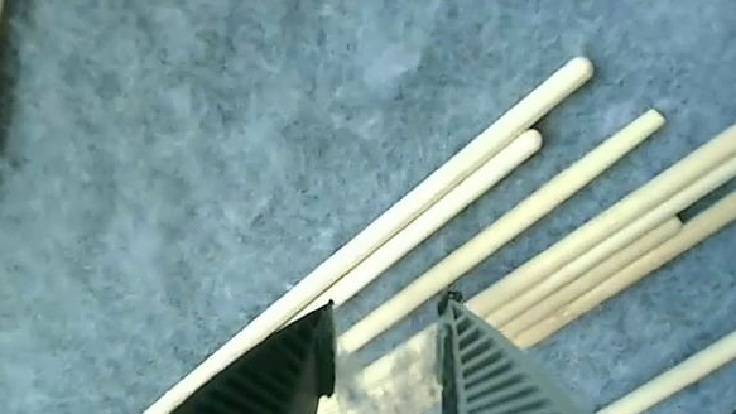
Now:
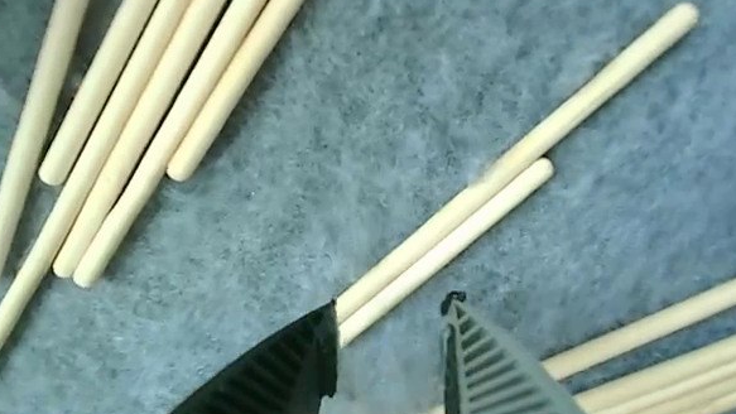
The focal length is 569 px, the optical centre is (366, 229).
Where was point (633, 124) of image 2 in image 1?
[392, 36]
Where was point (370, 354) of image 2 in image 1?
[223, 323]
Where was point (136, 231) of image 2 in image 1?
out of view
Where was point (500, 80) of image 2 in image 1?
[241, 20]
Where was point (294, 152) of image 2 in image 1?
[71, 139]
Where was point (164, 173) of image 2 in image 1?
out of view
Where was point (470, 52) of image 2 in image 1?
out of view
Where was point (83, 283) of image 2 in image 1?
out of view
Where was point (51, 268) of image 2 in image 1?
out of view
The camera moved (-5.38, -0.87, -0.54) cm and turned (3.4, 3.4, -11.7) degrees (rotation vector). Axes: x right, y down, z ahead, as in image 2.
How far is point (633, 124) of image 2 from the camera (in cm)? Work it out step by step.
Same point in image 1: (392, 36)
Lens distortion: small
Without the rotation = (392, 36) rotated by (-3.4, -3.4, 11.7) degrees = (393, 79)
Shift in x = 393 - 633 = -240 px
Pixels from centre = 393 - 366 = 27 px
Depth = (focal length · move right - pixels from centre · move ahead) / shift = (569 · (-5.38) - 27 · (-0.54)) / (-240) = (-3061.22 - (-14.58)) / (-240) = -3046.64 / (-240) = 12.7 cm
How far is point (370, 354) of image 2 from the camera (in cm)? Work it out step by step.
Same point in image 1: (223, 323)
Lens distortion: small
Without the rotation = (223, 323) rotated by (-3.4, -3.4, 11.7) degrees = (165, 324)
Shift in x = 165 - 370 = -205 px
Pixels from centre = 165 - 366 = -201 px
Depth = (focal length · move right - pixels from centre · move ahead) / shift = (569 · (-5.38) - (-201) · (-0.54)) / (-205) = (-3061.22 - 108.54) / (-205) = -3169.76 / (-205) = 15.5 cm
